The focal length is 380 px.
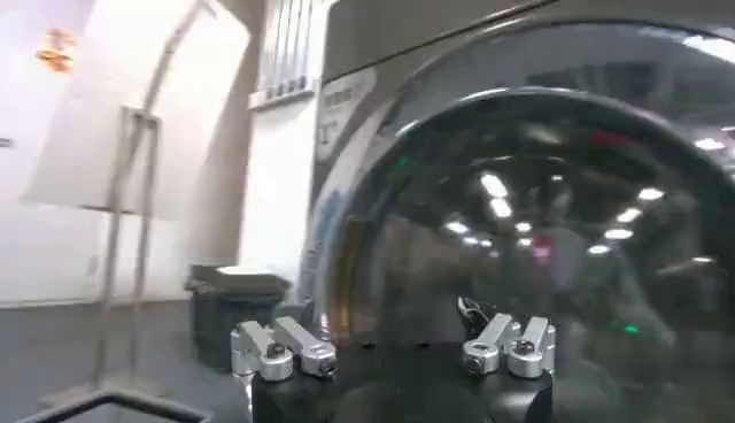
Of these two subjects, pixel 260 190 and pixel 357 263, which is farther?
pixel 260 190

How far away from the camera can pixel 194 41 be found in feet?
4.58

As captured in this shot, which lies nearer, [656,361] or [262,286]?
[656,361]

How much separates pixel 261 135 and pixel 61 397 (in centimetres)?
149.2

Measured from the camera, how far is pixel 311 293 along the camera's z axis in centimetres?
52.5

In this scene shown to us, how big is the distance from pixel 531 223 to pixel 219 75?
4.853 feet

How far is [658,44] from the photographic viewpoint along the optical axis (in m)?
0.30

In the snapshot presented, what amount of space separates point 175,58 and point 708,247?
155.6 centimetres

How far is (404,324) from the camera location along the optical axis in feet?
1.60

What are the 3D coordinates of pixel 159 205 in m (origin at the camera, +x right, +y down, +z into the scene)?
(-0.805, -0.052, 1.428)

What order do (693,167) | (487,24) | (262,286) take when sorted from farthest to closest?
1. (262,286)
2. (487,24)
3. (693,167)

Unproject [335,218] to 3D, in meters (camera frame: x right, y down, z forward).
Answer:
(-0.048, 0.000, 0.508)

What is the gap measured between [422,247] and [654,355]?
9.92 inches

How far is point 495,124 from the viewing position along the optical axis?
1.304 ft

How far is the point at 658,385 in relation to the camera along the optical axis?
31.1cm

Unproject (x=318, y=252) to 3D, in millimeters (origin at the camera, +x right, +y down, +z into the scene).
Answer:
(-73, 45, 522)

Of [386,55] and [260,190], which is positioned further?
[260,190]

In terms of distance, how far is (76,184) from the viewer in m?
1.20

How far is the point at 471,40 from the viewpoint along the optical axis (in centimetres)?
42.5

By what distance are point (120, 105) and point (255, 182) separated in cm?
100.9

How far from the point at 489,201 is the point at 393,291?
0.17 m

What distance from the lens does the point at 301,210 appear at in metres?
1.87

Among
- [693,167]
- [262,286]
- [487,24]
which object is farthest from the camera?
[262,286]
